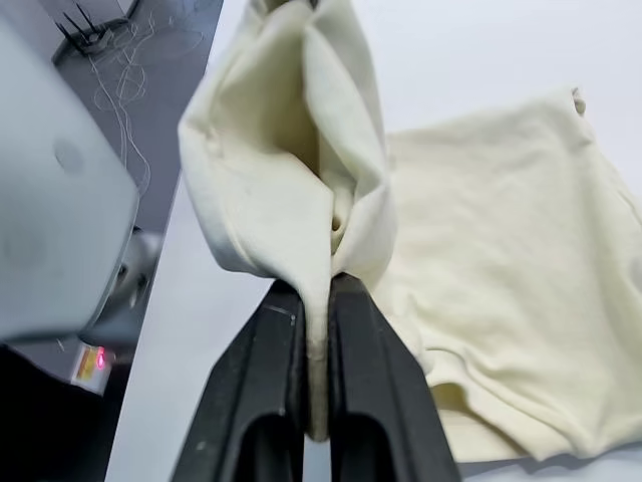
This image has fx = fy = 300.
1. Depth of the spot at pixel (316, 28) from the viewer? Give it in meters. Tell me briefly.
From the lens, the spot at pixel (316, 28) is about 0.086 meters away.
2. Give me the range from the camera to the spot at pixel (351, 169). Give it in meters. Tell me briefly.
The spot at pixel (351, 169) is at a depth of 0.093 meters.
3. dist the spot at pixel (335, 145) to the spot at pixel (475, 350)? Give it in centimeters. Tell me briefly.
Going straight from the spot at pixel (335, 145) to the spot at pixel (475, 350) covers 15.5 centimeters.
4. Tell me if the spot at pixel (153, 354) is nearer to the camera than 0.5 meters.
yes
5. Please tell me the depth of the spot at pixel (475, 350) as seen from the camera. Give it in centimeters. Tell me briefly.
The spot at pixel (475, 350) has a depth from the camera of 18.2 centimeters.
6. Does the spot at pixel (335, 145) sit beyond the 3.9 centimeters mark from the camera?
yes
